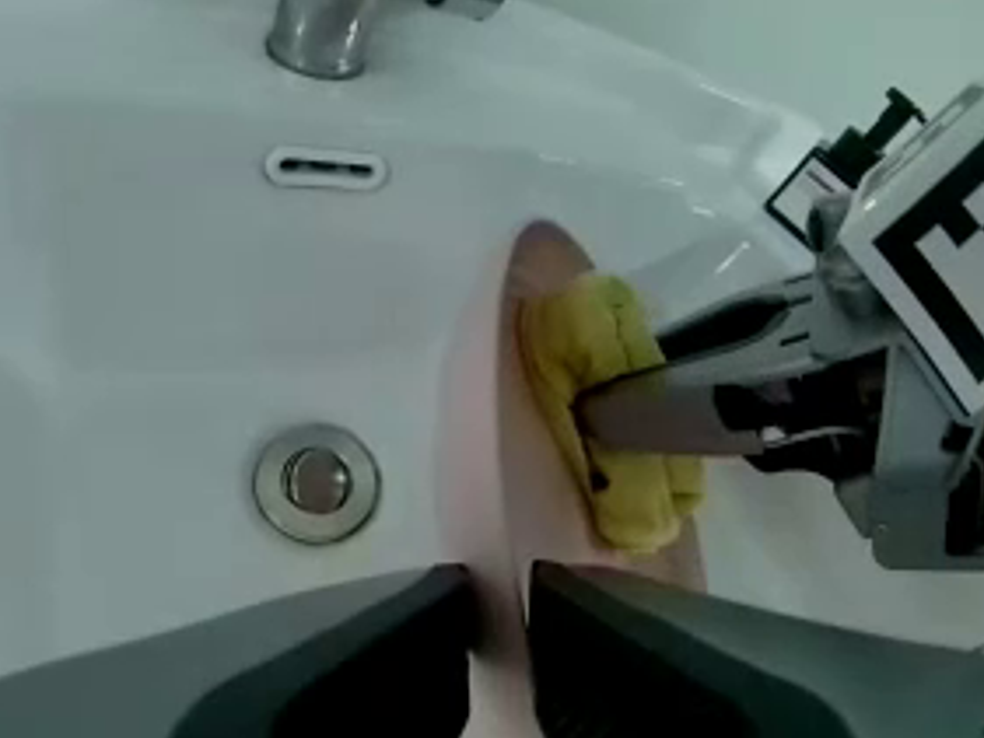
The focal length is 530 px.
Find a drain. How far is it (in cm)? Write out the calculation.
Pixel: (316, 480)
Edges: (257, 504), (373, 465)
Size in pixels = √((373 − 257)² + (504 − 465)²) = 122 px
Physical size ≈ 6.1 cm
Distance = focal length × physical size ÷ size in pixels = 530 × 6.1 ÷ 122 = 26.5 cm
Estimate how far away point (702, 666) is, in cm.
6.1
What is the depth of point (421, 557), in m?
0.25
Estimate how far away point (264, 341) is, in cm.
26.0
